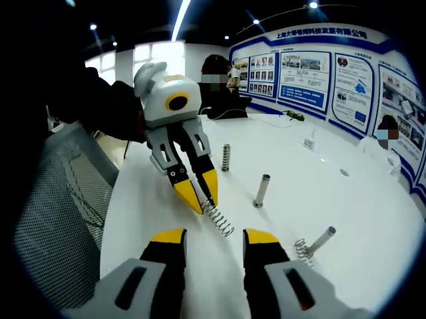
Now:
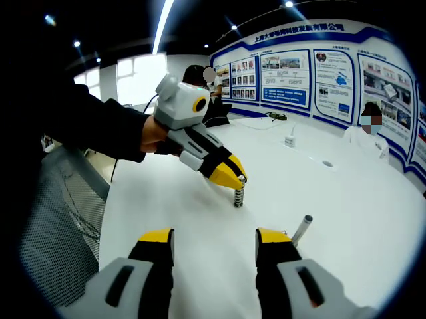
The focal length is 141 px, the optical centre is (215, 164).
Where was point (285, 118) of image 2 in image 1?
[302, 119]
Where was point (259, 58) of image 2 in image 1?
[280, 55]
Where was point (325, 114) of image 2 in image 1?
[341, 120]
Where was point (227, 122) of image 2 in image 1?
[245, 116]
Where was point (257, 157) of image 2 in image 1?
[277, 156]
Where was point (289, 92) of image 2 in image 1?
[307, 93]
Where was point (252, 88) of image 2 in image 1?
[270, 84]
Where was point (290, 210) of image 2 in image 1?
[308, 216]
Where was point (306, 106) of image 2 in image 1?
[323, 109]
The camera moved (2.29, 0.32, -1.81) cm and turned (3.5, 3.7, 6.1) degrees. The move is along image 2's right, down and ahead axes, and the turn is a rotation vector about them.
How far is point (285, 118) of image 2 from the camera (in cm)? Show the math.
In image 1: (302, 119)
Lens distortion: too large to triangulate
Estimated depth ~ 95.0 cm
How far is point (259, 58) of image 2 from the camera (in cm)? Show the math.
In image 1: (280, 55)
Lens distortion: too large to triangulate
Estimated depth ~ 220.5 cm
